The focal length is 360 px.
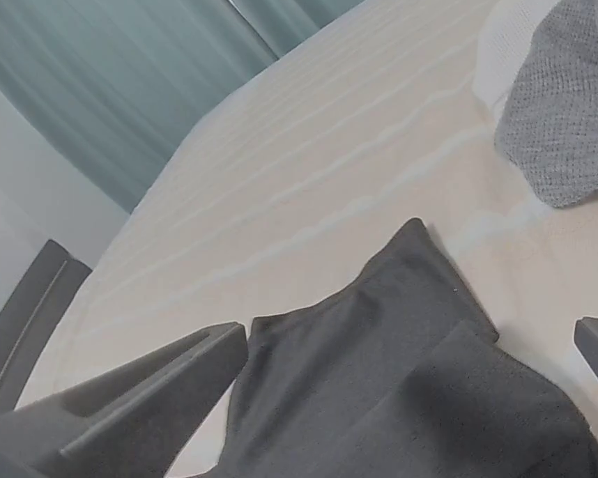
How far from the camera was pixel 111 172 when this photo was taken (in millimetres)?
2232

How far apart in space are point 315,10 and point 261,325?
1300 millimetres

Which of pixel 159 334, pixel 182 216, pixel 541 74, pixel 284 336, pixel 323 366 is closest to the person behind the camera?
pixel 541 74

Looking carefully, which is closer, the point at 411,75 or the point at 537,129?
the point at 537,129

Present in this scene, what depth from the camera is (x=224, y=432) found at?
212 mm

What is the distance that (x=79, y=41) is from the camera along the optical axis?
5.140 feet

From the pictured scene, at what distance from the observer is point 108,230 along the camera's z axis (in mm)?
2319

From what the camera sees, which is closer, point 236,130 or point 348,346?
point 348,346

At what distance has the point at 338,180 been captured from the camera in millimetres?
310

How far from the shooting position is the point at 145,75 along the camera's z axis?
1624mm

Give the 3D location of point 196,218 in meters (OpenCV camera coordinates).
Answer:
(-0.146, -0.026, 0.528)

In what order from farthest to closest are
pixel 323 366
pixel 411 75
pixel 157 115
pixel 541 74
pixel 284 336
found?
pixel 157 115, pixel 411 75, pixel 284 336, pixel 323 366, pixel 541 74

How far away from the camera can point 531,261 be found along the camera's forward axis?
139mm

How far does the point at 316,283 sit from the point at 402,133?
14.0 centimetres

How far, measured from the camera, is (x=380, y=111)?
1.095 ft

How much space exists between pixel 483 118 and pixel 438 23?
0.845 feet

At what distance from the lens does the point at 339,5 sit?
44.74 inches

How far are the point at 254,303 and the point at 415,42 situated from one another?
0.35m

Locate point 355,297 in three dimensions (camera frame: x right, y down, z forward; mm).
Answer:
(29, 32, 195)

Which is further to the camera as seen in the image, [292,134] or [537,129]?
[292,134]

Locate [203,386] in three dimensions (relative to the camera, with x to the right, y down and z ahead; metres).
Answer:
(-0.023, 0.035, 0.088)

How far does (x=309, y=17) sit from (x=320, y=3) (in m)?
0.07

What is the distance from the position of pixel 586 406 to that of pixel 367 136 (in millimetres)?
275
